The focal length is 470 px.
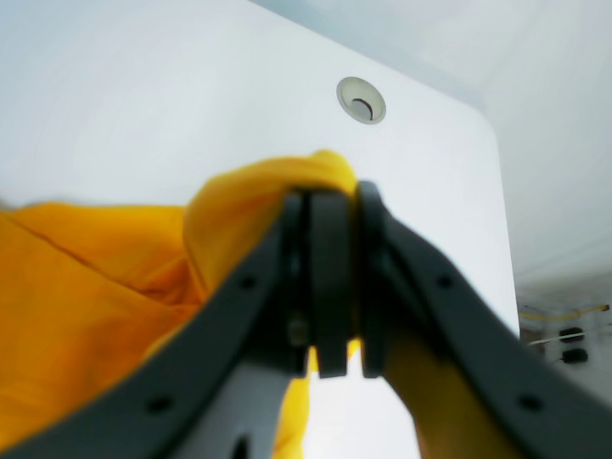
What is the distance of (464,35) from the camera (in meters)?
0.610

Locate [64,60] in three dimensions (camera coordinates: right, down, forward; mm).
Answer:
(-193, -136, 397)

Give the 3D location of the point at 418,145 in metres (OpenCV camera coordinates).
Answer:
(0.135, -0.099, 0.542)

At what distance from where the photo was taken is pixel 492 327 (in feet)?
0.232

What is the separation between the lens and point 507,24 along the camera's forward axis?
589mm

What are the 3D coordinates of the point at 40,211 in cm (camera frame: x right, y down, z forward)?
(-18.0, -1.2, 33.4)

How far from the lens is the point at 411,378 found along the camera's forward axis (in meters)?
0.085

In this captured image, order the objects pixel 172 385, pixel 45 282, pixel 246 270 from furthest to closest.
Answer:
pixel 45 282 → pixel 246 270 → pixel 172 385

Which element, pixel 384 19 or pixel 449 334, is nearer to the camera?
pixel 449 334

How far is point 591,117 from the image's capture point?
28.35 inches

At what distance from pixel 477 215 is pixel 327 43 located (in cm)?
26.7

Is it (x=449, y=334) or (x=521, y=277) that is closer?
(x=449, y=334)

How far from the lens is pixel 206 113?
0.434m

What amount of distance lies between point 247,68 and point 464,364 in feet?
1.500

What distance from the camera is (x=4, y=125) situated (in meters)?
0.357

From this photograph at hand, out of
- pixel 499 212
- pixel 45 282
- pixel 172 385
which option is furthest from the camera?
pixel 499 212

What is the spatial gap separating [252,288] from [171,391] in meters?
0.026

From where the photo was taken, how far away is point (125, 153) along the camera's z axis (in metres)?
0.387

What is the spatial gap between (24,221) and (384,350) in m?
0.306

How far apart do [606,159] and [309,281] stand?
0.917 metres

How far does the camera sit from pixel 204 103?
437mm

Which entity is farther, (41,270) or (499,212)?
(499,212)

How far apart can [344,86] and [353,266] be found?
46.0cm
